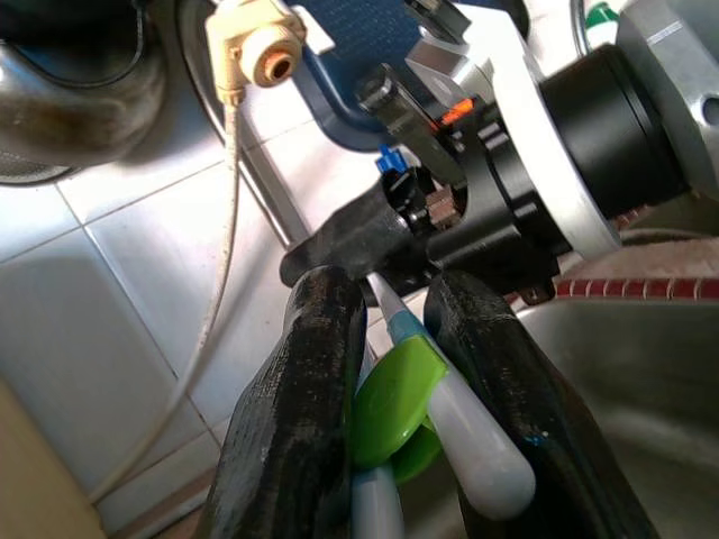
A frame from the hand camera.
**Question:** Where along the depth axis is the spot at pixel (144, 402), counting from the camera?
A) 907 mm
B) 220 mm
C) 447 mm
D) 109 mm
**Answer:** C) 447 mm

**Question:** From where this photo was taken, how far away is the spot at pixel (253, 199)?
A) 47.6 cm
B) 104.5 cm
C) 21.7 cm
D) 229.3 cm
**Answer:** A) 47.6 cm

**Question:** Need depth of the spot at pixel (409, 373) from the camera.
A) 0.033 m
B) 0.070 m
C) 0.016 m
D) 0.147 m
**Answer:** B) 0.070 m

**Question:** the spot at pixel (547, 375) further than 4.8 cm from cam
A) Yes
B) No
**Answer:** A) Yes

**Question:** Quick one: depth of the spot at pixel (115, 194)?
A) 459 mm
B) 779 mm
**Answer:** A) 459 mm

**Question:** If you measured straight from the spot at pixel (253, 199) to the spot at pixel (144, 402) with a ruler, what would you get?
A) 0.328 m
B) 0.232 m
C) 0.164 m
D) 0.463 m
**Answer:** B) 0.232 m

